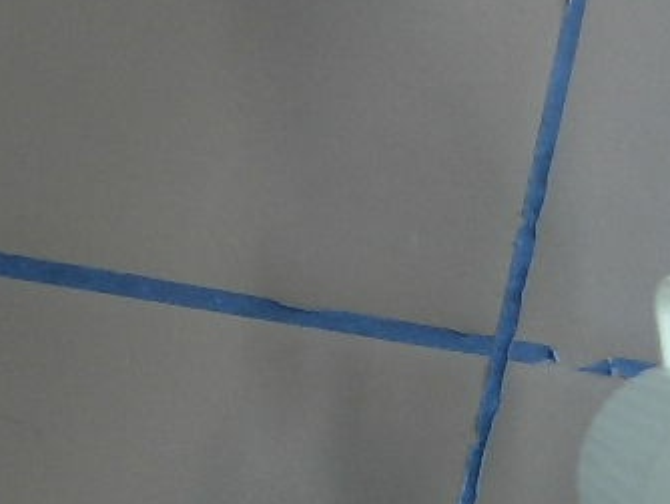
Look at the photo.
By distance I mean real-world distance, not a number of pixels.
How long would a straight line from point (586, 256) to point (211, 185) be?
~7.1 in
what is distance of point (197, 205) to the camera
~15.4 in
From this vantage point, how far off is point (496, 205)?
~16.8 in
How far is point (199, 19) from me, looking through this camera?
~15.0 in
From the viewpoint of this shot, is point (211, 185) under 40 in away?
yes
How far off is point (586, 256) from whoever took this picture?
~17.4 in
How far is point (197, 205) to point (199, 19)?
~3.1 in
